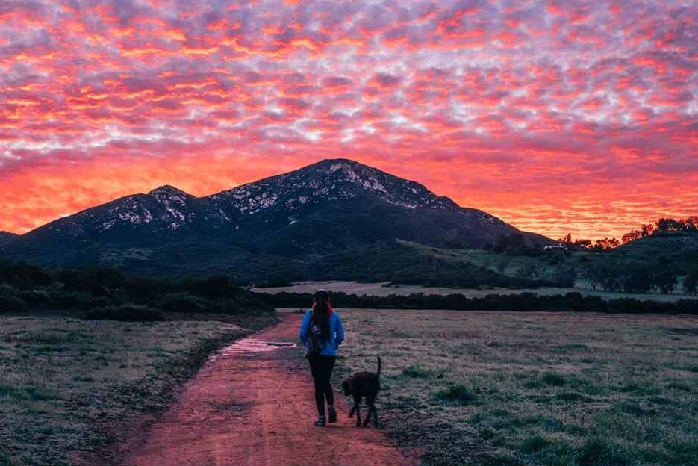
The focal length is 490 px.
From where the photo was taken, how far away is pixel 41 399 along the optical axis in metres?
10.1

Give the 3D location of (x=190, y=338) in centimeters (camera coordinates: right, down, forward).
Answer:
(-735, 491, 2244)

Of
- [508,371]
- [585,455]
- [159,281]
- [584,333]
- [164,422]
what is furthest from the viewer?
[159,281]

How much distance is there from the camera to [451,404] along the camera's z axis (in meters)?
10.8

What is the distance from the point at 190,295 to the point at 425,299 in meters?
32.6

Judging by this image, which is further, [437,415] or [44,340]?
[44,340]

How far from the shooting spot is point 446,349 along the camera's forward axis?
67.8ft

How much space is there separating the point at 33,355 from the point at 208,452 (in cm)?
1084

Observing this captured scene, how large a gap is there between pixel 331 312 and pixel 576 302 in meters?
60.8

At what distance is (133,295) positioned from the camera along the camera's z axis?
45.1 meters

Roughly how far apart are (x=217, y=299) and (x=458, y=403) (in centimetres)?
4054

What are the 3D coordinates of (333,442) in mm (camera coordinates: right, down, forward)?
(-263, 3499, 8096)

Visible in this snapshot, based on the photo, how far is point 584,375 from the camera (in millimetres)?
14354

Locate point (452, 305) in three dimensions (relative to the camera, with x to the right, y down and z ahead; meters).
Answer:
(13.47, 9.47, 63.75)

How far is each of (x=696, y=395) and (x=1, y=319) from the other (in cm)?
3118

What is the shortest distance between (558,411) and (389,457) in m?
4.38

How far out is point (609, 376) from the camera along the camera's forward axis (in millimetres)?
14340

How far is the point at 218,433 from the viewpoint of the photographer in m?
8.62

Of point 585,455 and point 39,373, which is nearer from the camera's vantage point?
point 585,455

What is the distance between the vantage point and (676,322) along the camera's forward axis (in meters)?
44.9

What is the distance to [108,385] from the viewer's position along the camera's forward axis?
11.8 meters

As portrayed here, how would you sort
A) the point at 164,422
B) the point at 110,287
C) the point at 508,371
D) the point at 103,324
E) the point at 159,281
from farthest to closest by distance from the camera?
1. the point at 159,281
2. the point at 110,287
3. the point at 103,324
4. the point at 508,371
5. the point at 164,422

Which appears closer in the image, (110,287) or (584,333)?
(584,333)
